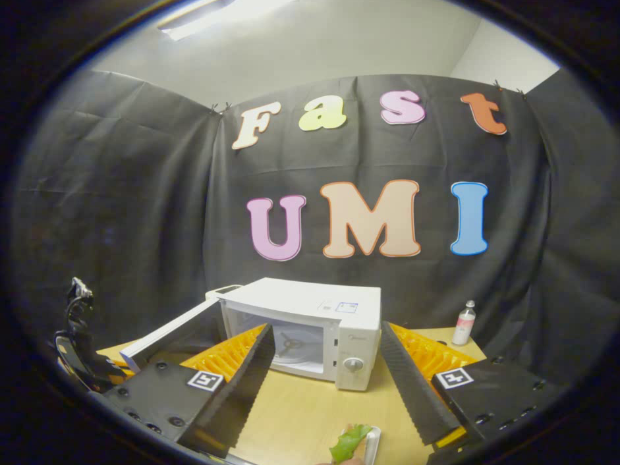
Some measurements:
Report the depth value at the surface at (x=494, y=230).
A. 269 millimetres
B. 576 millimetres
B
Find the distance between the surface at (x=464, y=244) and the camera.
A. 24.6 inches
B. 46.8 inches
A
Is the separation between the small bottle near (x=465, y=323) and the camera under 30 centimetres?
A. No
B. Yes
A
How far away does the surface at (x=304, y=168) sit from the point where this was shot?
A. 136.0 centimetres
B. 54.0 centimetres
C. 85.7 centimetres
C
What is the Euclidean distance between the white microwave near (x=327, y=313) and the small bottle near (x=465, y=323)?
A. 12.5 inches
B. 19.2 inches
B
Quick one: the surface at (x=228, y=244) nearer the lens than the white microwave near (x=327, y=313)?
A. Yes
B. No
B
